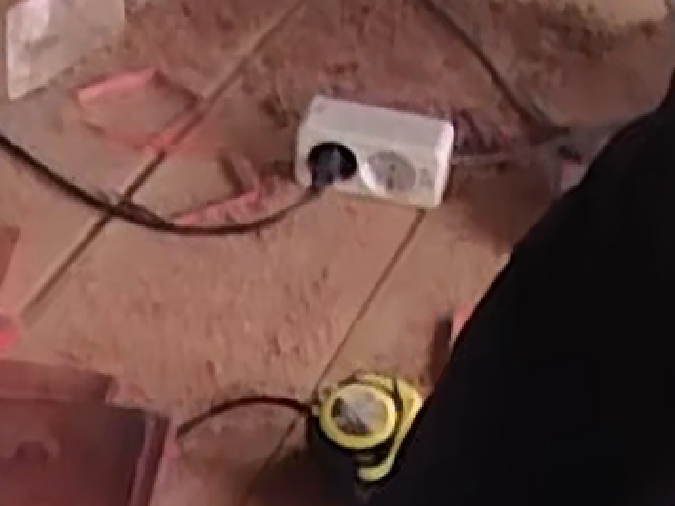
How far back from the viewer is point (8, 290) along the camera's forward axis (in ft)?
3.271

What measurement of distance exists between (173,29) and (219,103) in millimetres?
107

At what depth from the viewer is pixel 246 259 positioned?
100.4cm

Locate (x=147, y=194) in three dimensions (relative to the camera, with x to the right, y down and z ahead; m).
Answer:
(-0.135, -0.041, 1.028)

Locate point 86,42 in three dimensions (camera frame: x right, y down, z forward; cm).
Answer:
(-20.1, -16.7, 116.2)

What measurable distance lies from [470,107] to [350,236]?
7.20 inches

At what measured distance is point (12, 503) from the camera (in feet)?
2.469

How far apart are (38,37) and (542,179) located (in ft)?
1.307

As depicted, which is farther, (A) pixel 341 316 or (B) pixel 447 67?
(B) pixel 447 67

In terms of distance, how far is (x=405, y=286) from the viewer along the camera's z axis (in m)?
0.998

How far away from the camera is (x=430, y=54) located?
1.238 m

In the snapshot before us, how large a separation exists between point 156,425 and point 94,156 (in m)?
0.366

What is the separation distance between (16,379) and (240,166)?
305mm

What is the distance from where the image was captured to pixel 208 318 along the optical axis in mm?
955

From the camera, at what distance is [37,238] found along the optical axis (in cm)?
100.3

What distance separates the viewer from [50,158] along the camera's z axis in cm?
108.9

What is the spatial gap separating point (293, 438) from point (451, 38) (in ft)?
1.647

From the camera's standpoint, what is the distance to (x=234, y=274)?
39.18 inches

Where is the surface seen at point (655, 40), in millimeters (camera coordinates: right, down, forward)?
(282, -188, 1300)
